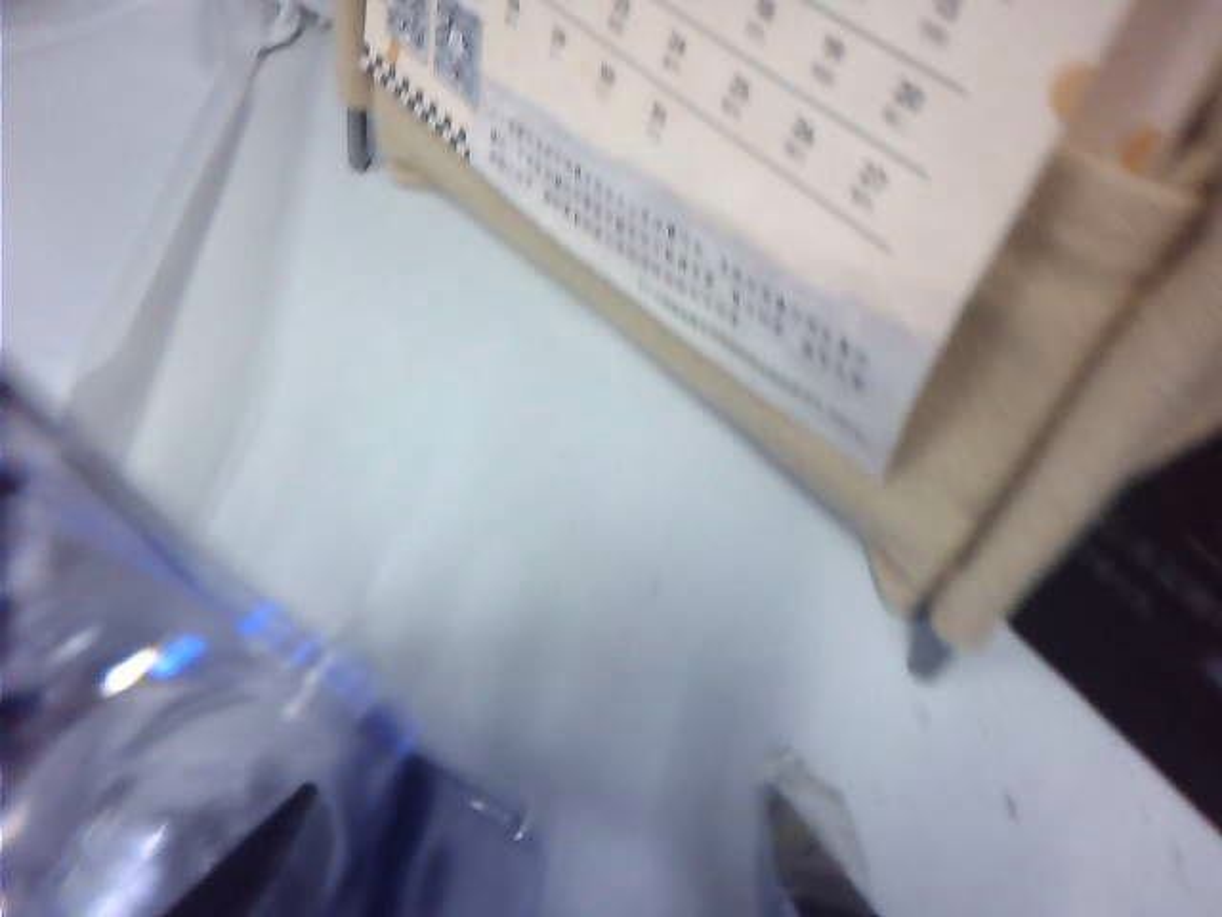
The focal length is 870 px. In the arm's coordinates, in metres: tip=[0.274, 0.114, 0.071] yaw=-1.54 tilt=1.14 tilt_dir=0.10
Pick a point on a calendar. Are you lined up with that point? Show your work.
Calendar: pixel (799, 176)
Where the gripper would land if lowered vertically: (615, 868)
Gap right in the picture ≈ 0.035 m
Gap up in the picture ≈ 0.079 m
Picture right, in the arm's axes = (cos(yaw), sin(yaw)) = (cos(-1.54), sin(-1.54)) = (0.031, -1.000)
Picture up, in the arm's axes = (-sin(yaw), cos(yaw)) = (1.000, 0.031)
Move = gap right × picture right + gap up × picture up = 0.035 × (0.031, -1.000) + 0.079 × (1.000, 0.031) = (0.080, -0.033) m
Target = tip + move = (0.274, 0.114) + (0.080, -0.033) = (0.354, 0.081) m
Length of the move = √(0.080² + (-0.033)²) = 0.087 m
Lined up (within 0.02 m)? 0.087 ≥ 0.02, so no
